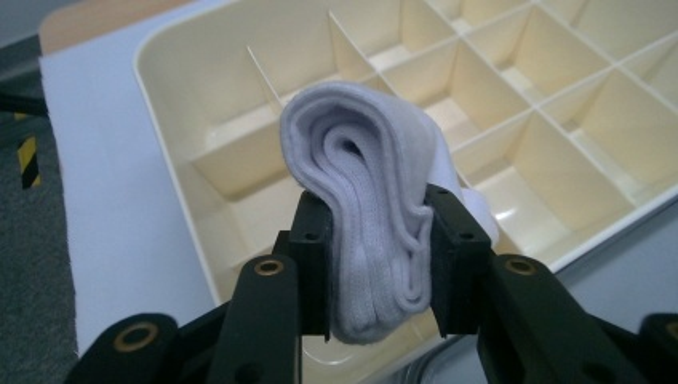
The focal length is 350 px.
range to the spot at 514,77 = 24.7 centimetres
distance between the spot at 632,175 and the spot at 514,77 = 9.7 centimetres
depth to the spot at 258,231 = 20.6 centimetres
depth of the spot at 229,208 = 21.2 centimetres
